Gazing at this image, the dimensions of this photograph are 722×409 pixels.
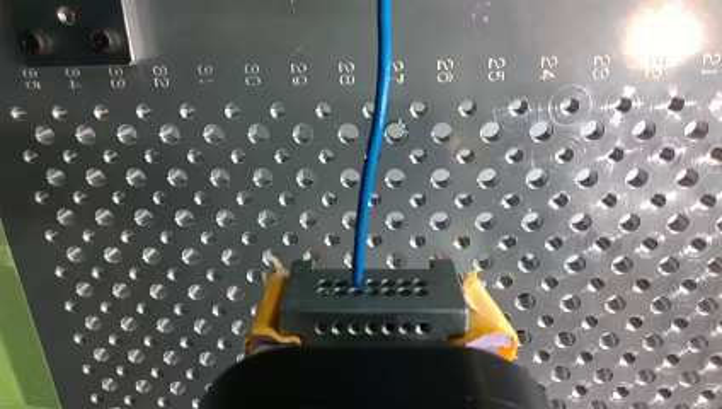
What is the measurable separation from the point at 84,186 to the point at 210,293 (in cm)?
7.7

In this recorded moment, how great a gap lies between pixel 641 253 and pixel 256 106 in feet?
0.590

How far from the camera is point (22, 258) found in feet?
0.857

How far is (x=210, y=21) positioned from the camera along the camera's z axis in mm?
209

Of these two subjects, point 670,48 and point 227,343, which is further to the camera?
point 227,343

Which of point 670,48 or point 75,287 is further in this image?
point 75,287

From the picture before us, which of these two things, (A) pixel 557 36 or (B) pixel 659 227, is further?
(B) pixel 659 227

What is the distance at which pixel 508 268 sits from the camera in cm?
23.6

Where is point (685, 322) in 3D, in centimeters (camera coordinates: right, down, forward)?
(14.9, 4.8, 23.8)

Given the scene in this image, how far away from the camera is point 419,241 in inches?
9.42

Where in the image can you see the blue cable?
(372,171)

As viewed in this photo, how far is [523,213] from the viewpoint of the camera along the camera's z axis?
0.740 feet

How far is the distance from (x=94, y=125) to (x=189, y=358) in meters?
0.127

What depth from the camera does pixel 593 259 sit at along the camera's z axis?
0.756 ft

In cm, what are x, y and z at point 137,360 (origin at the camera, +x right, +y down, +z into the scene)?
(-12.3, 7.7, 28.0)

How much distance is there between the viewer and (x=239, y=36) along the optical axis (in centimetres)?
21.0

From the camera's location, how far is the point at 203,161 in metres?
0.232

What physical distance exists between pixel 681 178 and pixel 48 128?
276mm
